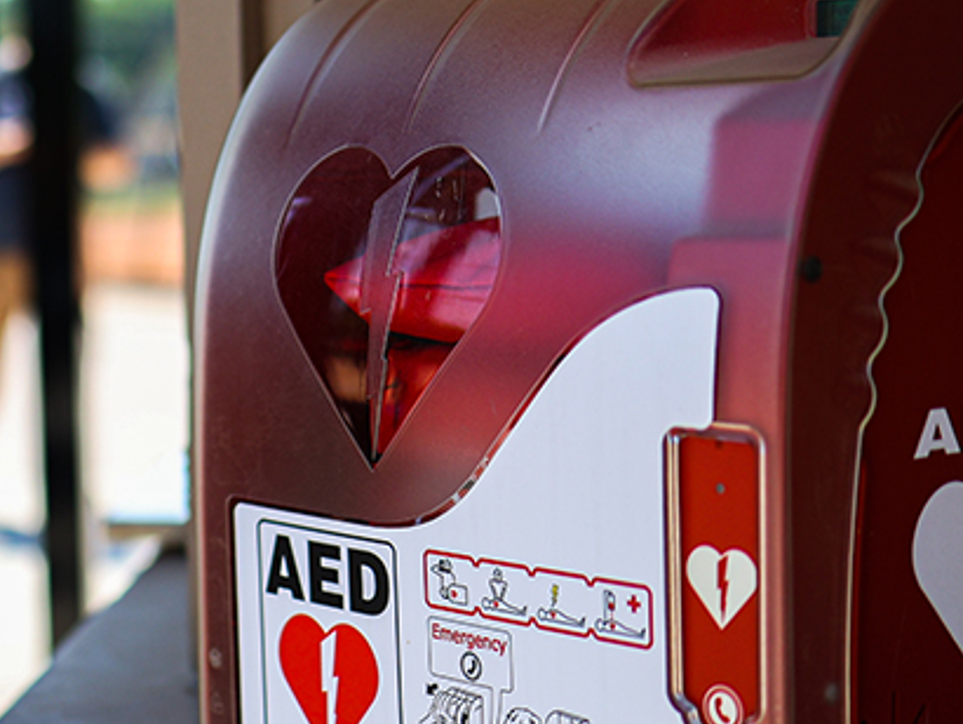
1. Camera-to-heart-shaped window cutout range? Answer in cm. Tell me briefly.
Around 111.2cm.
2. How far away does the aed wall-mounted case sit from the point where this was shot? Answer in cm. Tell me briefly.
The aed wall-mounted case sits about 99.8cm away.
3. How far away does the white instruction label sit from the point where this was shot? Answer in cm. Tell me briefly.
105.5cm.
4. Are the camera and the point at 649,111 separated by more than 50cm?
yes
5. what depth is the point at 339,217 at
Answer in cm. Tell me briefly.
Its depth is about 113.3cm.
